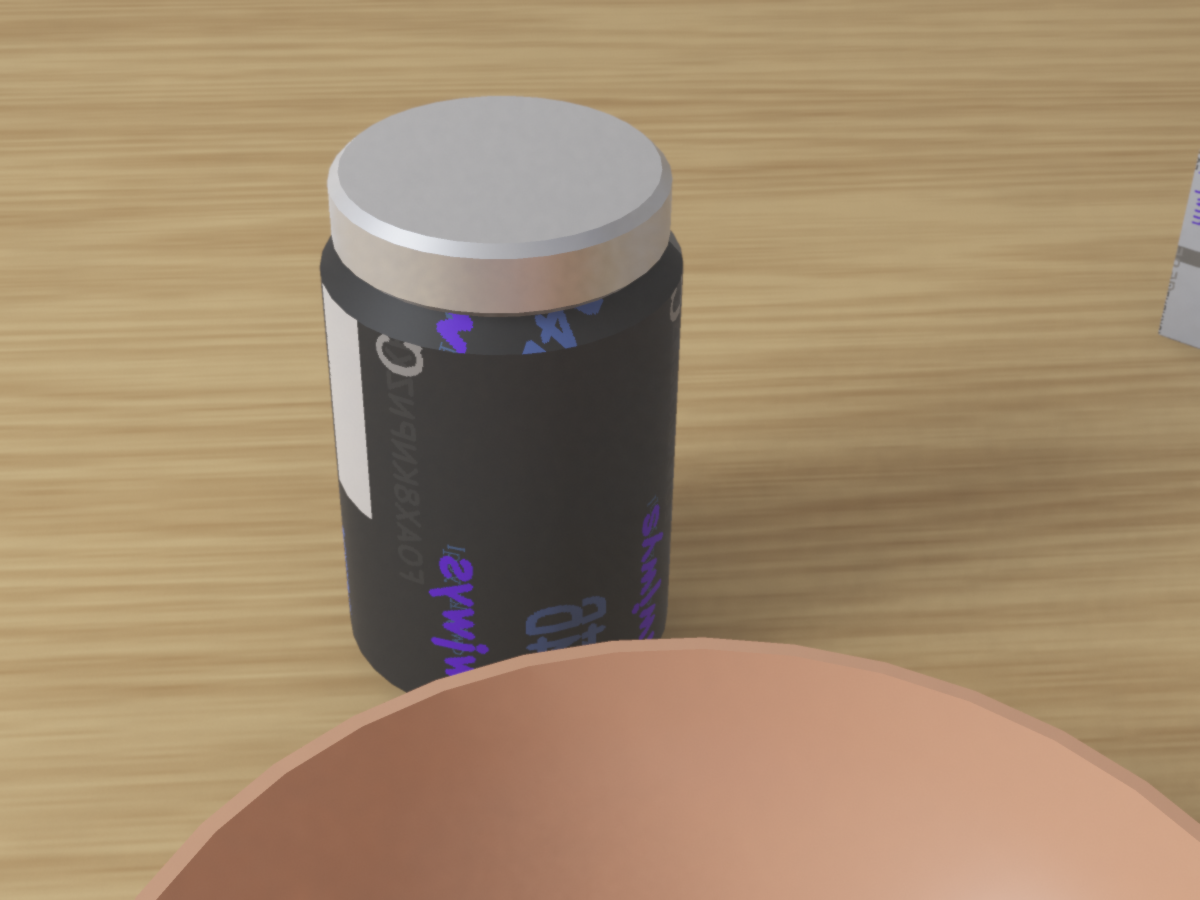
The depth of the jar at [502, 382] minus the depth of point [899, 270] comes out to -21.3 cm.
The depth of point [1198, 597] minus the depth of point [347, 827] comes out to 11.8 cm.
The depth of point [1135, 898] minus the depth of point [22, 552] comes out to -13.5 cm.
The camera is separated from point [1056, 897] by 30.1 cm.
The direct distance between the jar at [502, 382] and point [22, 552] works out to 15.9 cm.
